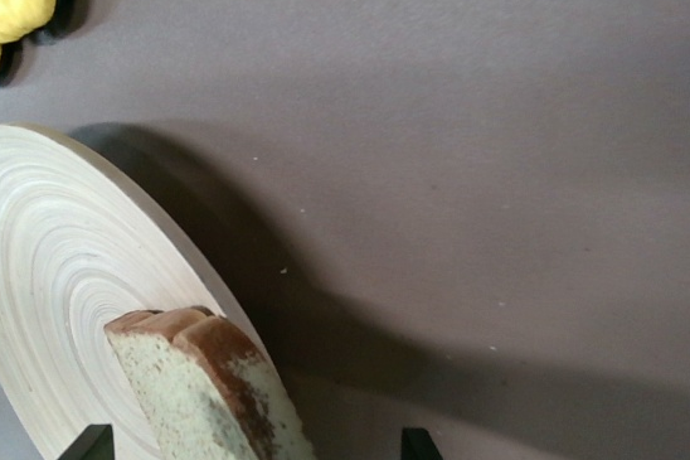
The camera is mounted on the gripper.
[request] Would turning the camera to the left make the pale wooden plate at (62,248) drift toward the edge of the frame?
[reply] No
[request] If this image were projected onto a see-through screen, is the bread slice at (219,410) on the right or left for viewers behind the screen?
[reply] Right
